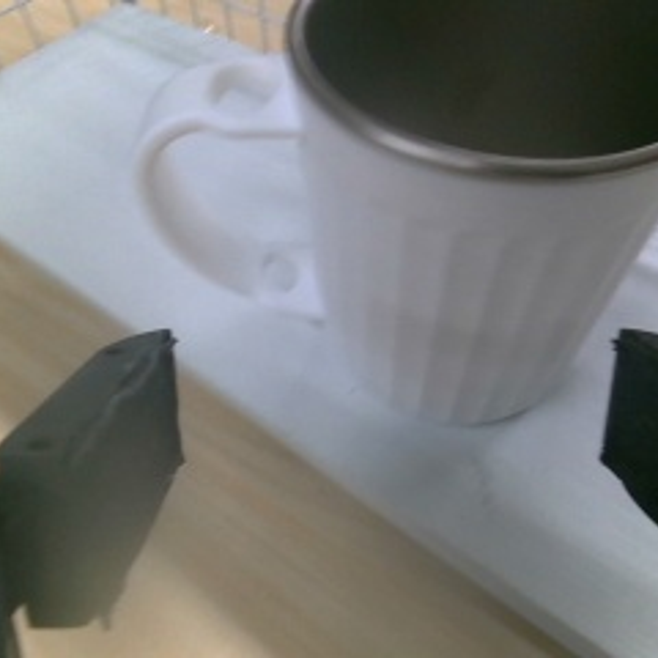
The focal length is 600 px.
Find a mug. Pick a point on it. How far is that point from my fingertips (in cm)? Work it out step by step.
Where the fingertips would meet: pixel (386, 363), depth ≈ 11.2 cm
Mug: pixel (467, 196), depth ≈ 9.8 cm
Ahead = object depth - fingertip depth = 9.8 - 11.2 = -1.4 cm
Right of the fingertips ≈ 1.2 cm
Down from the fingertips ≈ -2.8 cm
Total distance = √(ahead² + right² + down²) = √((-1.4)² + 1.2² + (-2.8)²) = 3.4 cm
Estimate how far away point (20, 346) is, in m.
0.217
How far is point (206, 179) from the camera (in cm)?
24.6
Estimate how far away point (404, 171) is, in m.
0.098
